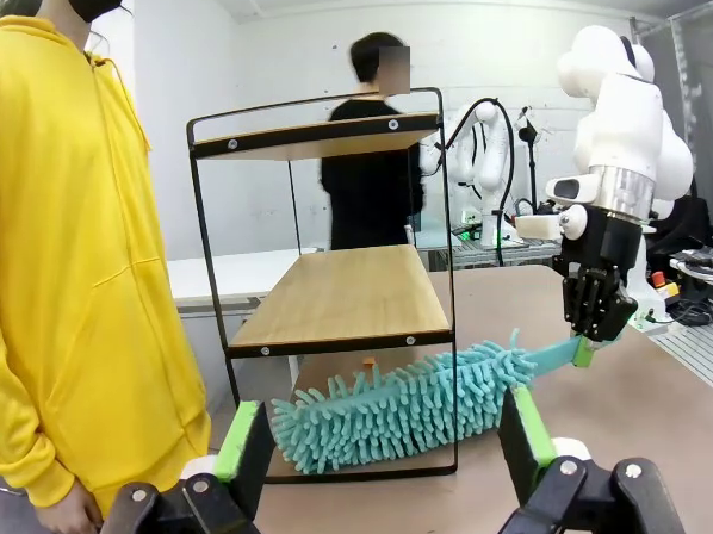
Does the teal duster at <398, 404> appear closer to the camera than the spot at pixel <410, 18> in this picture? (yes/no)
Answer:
yes
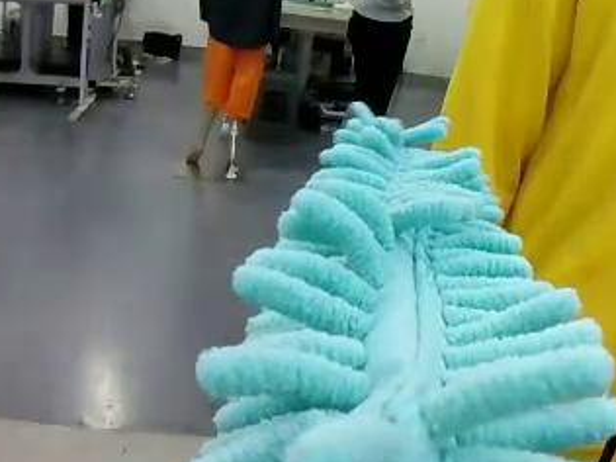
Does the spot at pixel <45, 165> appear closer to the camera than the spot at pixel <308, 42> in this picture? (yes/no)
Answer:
yes
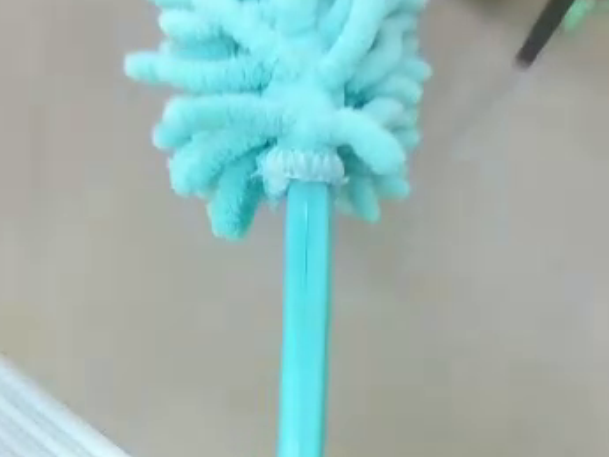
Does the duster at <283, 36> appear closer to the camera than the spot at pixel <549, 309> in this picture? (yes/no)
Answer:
yes
